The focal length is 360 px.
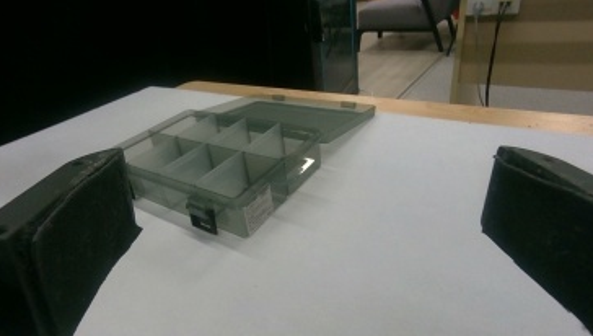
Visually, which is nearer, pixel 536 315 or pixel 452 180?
pixel 536 315

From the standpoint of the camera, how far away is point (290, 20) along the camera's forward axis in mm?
1491

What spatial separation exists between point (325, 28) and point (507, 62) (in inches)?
31.50

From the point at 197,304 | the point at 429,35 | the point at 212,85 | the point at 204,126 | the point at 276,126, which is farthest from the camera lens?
the point at 429,35

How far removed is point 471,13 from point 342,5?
0.695 meters

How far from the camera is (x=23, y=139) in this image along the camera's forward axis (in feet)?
1.787

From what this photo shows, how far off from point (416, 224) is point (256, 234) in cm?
12.7

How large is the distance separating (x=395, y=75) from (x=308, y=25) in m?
1.437

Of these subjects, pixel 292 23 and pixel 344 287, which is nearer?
pixel 344 287

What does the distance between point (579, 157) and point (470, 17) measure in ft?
4.178

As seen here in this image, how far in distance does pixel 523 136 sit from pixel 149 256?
1.237 feet

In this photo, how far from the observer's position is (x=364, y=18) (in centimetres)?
324.1

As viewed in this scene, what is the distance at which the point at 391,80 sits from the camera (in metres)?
2.690

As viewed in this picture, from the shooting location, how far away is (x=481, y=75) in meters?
1.456

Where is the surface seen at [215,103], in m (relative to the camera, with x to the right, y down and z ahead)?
(-0.137, -0.109, 0.591)

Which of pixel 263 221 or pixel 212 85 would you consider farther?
pixel 212 85

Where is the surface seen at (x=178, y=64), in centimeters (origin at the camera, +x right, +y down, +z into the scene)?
(-36.4, -31.8, 107.0)

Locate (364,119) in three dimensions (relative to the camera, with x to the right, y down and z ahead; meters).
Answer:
(0.082, -0.059, 0.439)

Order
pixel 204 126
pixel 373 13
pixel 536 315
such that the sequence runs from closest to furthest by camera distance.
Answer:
pixel 536 315 → pixel 204 126 → pixel 373 13

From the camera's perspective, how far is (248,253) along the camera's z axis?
272mm

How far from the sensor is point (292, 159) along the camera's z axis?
31.3cm

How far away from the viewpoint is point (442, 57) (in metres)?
3.044

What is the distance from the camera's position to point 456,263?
242 millimetres
